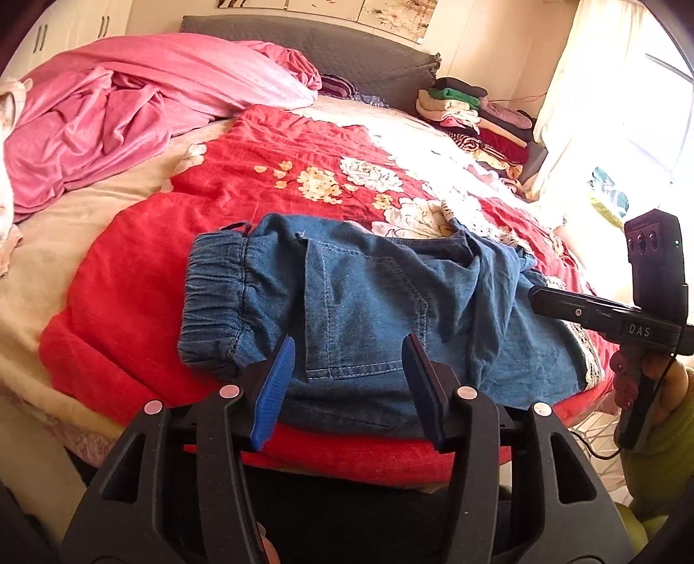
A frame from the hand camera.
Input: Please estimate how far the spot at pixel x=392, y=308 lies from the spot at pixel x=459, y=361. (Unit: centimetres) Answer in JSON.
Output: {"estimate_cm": 7.5}
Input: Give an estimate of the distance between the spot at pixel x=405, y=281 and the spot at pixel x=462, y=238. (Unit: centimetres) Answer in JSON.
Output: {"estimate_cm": 10.2}
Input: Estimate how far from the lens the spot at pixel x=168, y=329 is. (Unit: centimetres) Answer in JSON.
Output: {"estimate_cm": 14.6}
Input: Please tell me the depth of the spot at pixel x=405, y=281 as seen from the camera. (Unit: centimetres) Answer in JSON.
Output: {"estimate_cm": 21.7}
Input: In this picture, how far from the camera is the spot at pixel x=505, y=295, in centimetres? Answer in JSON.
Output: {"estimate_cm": 25.1}
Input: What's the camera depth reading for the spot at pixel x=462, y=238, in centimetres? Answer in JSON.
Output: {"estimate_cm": 26.7}
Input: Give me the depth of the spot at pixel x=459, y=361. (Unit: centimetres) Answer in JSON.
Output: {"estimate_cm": 20.0}
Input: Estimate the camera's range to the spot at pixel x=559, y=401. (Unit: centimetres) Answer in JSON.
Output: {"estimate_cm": 21.2}
